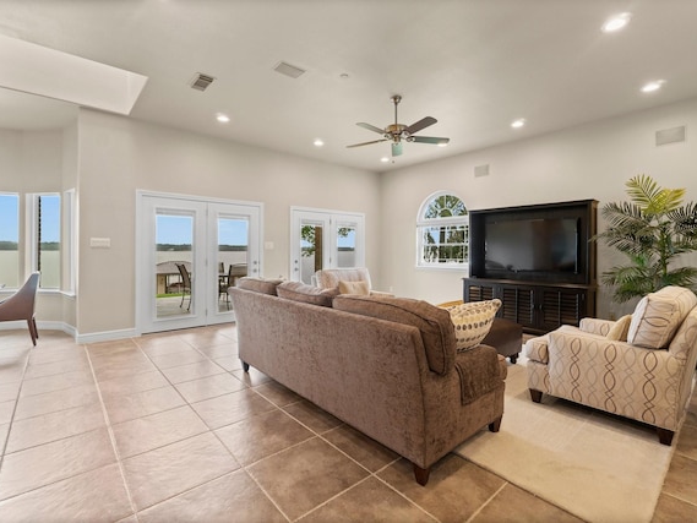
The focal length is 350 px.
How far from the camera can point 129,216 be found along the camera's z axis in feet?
16.3

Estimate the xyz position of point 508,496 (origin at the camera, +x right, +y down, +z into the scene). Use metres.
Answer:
(0.79, 1.15, 1.67)

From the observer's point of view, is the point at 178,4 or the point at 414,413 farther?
the point at 178,4

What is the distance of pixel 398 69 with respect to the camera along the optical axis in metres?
3.49

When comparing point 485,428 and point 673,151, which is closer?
point 485,428

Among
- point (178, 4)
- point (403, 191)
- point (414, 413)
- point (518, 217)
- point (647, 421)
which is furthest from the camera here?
point (403, 191)

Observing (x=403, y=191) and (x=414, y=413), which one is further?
(x=403, y=191)

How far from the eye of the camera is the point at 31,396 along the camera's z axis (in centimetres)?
295

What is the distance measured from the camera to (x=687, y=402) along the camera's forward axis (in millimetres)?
2697

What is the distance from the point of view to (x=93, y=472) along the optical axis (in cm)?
194

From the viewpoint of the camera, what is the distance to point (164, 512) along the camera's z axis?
1620 millimetres

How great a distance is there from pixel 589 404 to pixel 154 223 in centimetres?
555

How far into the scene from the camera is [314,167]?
22.5ft

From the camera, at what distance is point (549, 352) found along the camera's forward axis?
104 inches

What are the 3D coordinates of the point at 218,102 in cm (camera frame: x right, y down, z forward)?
(-160, -198, 436)

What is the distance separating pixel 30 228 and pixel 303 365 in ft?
18.8

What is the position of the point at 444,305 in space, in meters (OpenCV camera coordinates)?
(1.16, 0.54, 4.18)

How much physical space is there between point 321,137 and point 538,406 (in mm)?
4691

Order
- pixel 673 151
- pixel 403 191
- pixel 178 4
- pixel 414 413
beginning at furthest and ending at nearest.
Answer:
pixel 403 191
pixel 673 151
pixel 178 4
pixel 414 413

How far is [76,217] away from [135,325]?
164cm

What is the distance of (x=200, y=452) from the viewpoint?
2107 mm

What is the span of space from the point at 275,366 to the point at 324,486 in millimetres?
1263

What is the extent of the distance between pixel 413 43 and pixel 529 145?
11.0 ft
